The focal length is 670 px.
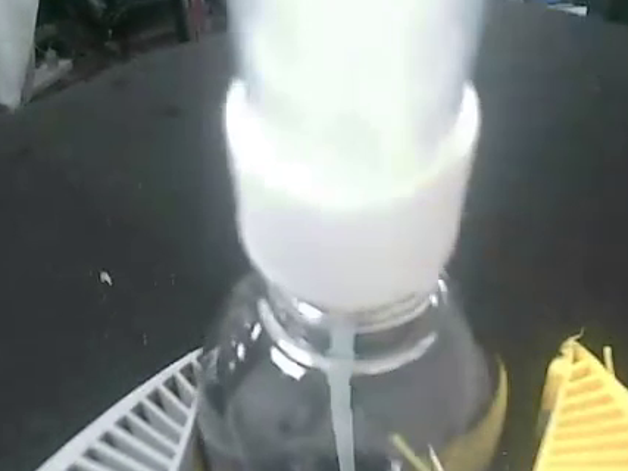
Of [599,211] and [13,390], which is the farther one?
[599,211]

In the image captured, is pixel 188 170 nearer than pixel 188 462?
No

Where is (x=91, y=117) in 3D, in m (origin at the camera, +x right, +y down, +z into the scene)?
(-0.114, -0.061, 0.341)

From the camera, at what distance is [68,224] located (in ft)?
0.882

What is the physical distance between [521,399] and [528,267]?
0.065 m

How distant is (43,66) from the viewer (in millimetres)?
1833

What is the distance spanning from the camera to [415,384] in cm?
9.5

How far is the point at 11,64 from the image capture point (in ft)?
4.974

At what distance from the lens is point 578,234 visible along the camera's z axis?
0.816ft

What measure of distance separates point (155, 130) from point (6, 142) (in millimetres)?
72

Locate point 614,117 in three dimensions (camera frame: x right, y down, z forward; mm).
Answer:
(140, -55, 316)

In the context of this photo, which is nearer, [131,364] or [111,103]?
[131,364]

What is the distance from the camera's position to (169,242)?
10.12 inches

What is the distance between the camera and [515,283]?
23.0cm

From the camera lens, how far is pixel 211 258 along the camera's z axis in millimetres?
249

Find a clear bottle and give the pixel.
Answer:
[293,437]

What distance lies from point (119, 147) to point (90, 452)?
0.785 feet

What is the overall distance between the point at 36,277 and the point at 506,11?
1.081ft
